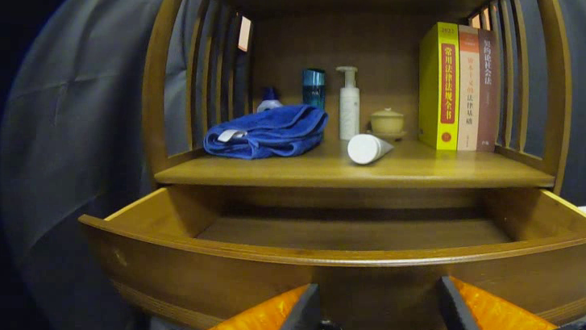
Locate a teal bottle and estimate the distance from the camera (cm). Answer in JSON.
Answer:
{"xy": [313, 86], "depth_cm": 54.9}

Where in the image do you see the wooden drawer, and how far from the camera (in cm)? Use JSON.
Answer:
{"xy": [356, 269], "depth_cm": 12.8}

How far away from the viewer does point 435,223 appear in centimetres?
36.5

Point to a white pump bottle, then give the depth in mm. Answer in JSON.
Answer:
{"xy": [348, 102], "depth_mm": 547}

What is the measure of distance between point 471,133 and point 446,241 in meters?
0.229

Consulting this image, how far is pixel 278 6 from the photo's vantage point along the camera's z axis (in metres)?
0.493

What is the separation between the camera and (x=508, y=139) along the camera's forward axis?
332 millimetres

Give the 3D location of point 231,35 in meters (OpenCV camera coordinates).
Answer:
(-0.155, -0.311, 0.494)

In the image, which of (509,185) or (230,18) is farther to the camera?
(230,18)

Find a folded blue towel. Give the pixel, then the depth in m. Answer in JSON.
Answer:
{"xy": [267, 131], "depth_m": 0.399}

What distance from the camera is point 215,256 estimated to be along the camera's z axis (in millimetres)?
152

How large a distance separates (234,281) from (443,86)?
433 millimetres

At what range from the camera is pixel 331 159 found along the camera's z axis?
361mm

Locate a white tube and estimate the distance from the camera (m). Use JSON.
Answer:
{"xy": [367, 149], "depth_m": 0.301}

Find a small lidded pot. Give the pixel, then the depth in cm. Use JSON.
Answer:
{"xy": [386, 121], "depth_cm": 50.0}

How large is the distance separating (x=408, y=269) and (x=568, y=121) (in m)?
0.289

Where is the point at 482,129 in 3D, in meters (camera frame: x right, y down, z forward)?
(0.324, -0.080, 0.373)

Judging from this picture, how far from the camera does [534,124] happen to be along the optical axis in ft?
2.135

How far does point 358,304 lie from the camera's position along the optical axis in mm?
133

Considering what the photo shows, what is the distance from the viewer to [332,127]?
0.609 metres

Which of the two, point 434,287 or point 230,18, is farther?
point 230,18

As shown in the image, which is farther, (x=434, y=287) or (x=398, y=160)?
(x=398, y=160)

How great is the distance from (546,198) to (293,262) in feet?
0.952
